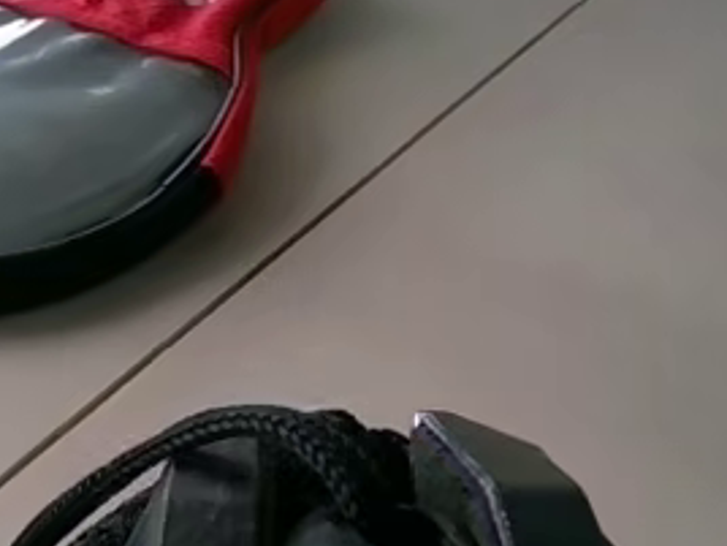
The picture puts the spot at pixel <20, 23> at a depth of 0.356 meters.
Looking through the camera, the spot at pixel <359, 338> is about 0.269 meters away.
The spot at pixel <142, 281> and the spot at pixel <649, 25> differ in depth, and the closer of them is the spot at pixel <142, 281>.
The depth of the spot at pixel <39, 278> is 0.260 meters.
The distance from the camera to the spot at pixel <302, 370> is 0.256 meters.
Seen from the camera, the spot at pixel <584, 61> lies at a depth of 0.418 meters.
